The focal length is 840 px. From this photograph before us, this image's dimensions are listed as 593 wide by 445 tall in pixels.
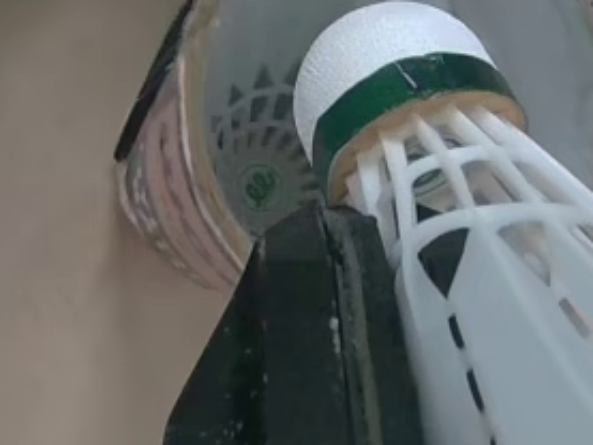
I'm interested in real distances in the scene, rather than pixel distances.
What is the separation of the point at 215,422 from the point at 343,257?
0.062 ft

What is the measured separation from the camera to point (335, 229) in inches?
3.12

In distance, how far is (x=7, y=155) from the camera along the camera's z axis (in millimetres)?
224

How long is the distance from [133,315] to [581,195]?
168mm

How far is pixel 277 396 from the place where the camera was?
6.2 cm

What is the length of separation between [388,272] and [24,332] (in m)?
0.157

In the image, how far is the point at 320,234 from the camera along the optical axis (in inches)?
3.06

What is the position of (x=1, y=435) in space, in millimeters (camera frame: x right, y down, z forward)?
(-69, 49, 200)

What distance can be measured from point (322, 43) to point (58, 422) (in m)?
0.136

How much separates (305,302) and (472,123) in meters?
0.034

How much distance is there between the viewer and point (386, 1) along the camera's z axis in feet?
0.407

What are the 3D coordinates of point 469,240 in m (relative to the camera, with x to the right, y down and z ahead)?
(0.015, 0.001, 0.074)

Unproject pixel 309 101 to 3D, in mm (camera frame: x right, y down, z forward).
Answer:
(2, -16, 109)

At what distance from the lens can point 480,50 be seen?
4.19 inches

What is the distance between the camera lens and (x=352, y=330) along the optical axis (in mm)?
68

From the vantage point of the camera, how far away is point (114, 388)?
0.219 m

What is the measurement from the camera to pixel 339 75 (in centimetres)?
10.5

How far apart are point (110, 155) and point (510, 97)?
16.1 cm
